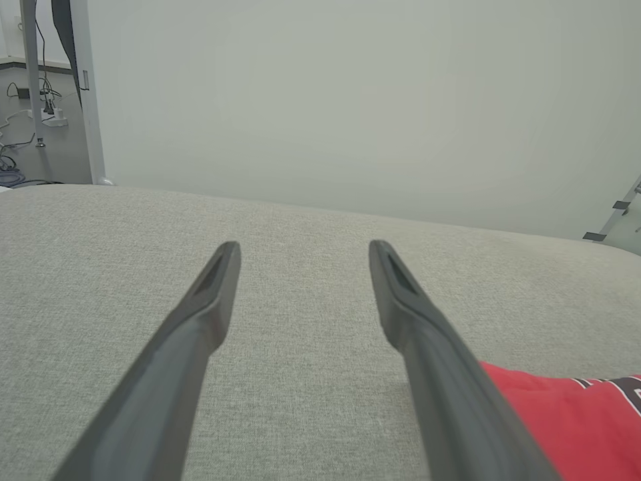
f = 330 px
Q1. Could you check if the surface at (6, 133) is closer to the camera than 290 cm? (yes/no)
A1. Yes

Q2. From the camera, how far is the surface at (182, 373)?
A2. 6.4 cm

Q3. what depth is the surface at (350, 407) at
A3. 22.3 cm

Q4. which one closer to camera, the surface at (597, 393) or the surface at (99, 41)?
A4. The surface at (597, 393)

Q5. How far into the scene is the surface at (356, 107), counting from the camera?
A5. 61.6 cm

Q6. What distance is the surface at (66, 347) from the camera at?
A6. 20.7 cm

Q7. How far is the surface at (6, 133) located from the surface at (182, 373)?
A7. 191.7 cm

